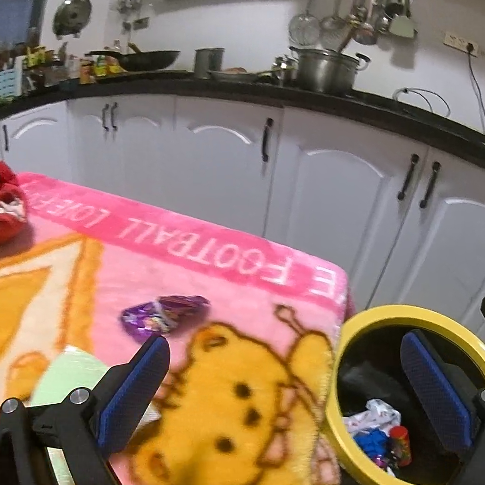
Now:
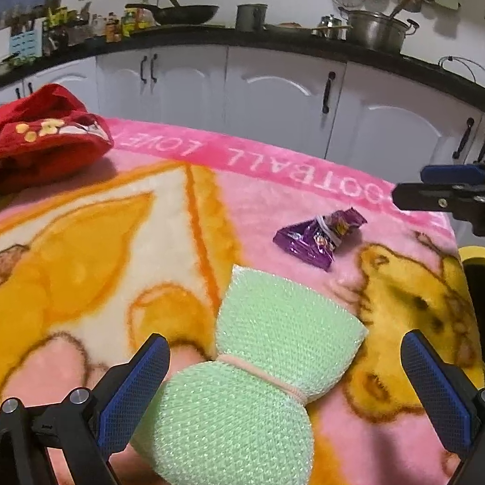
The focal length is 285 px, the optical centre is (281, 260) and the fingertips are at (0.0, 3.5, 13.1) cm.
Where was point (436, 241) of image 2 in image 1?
[303, 315]
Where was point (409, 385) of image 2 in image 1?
[193, 472]
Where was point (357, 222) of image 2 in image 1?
[185, 306]
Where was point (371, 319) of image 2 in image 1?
[178, 403]
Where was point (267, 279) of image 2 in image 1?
[76, 361]
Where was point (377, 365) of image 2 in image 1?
[166, 447]
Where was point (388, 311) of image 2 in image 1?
[200, 397]
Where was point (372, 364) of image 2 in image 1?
[161, 445]
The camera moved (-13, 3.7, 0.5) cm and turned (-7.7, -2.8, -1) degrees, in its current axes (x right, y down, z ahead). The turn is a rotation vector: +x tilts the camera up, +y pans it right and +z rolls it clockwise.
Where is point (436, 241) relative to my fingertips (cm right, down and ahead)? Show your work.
In image 1: (303, 315)
Lens distortion: too large to triangulate
Estimated depth: about 27.1 cm
Right of the camera: about 16.5 cm
Down from the camera: about -2.0 cm
Offset = (right, down, depth) - fingertips = (16.5, -2.0, 27.1) - (0.0, 3.5, 13.1) = (16.5, -5.5, 14.0) cm
Would closing now pinch that exact spot? no
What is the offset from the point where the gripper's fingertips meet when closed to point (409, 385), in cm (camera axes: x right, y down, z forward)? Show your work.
In image 1: (193, 472)
Lens distortion: too large to triangulate
Estimated depth: about 15.1 cm
Right of the camera: about 8.0 cm
Down from the camera: about 7.8 cm
Offset = (right, down, depth) - fingertips = (8.0, 7.8, 15.1) - (0.0, 3.5, 13.1) = (8.0, 4.3, 2.0) cm
Would closing now pinch that exact spot? no
